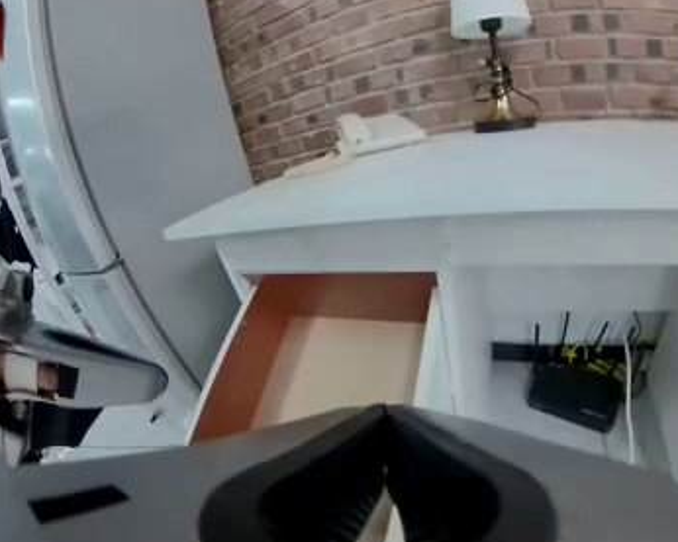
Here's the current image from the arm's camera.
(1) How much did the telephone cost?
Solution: Can't tell from the photo
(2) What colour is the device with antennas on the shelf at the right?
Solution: Black
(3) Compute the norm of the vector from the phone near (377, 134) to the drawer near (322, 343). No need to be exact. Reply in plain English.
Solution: ~408 mm
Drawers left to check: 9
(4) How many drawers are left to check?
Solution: There are 9 drawers left to check.
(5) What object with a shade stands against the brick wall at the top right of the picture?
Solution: Lamp
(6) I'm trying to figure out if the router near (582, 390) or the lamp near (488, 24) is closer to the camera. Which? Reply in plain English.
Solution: the lamp
